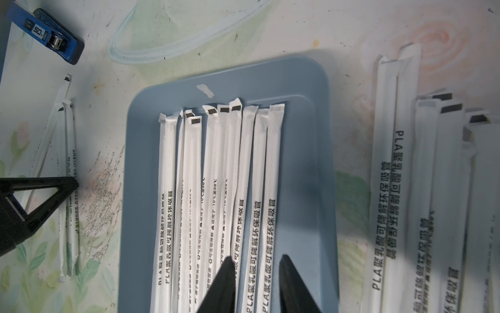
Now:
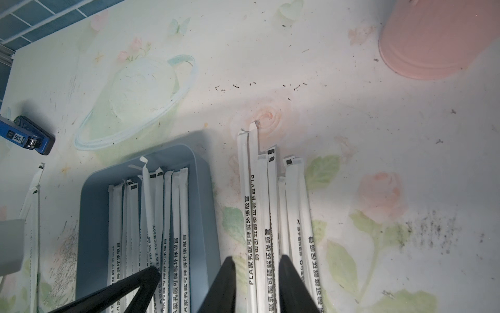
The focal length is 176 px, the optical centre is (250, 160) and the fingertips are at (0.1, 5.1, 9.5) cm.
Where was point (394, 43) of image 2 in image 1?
out of view
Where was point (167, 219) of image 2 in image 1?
[245, 173]
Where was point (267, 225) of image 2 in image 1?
[426, 213]
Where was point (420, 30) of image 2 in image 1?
out of view
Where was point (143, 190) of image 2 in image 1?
[211, 128]
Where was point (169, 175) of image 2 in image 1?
[253, 112]
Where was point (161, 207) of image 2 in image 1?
[235, 155]
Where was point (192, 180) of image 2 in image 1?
[291, 124]
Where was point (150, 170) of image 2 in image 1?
[220, 101]
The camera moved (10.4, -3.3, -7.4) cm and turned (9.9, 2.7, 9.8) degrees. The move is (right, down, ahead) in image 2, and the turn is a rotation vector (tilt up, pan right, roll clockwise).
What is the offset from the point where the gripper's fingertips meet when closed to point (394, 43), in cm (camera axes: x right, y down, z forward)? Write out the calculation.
Same point in image 1: out of view, so can't triangulate
Depth by eye: about 19.7 cm
Right of the camera: about 16.2 cm
Down from the camera: about -12.2 cm
From the fingertips = (right, down, depth) - fingertips = (16.2, -12.2, 19.7) - (0.1, 5.1, 9.5) = (16.1, -17.3, 10.2) cm
Between the fingers? no
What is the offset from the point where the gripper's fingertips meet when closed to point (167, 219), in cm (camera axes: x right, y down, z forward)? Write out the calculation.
Same point in image 1: (245, 173)
Lens distortion: small
With the camera's turn undone = (245, 173) rotated by (-9.9, -2.7, -9.8) degrees = (241, 206)
Disparity in x = 241 - 167 = 74 px
Pixels from centre = 241 - 250 = -9 px
Depth = (focal length * move right - pixels from centre * move ahead) / disparity = (176 * 10.4 - (-9) * (-7.4)) / 74 = (1830.4 - 66.6) / 74 = 1763.8 / 74 = 23.8 cm
Right of the camera: about -11.2 cm
Down from the camera: about 7.4 cm
From the fingertips = (right, down, depth) - fingertips = (-11.2, 7.4, 23.8) - (0.1, 5.1, 9.5) = (-11.3, 2.3, 14.3) cm
Between the fingers? no
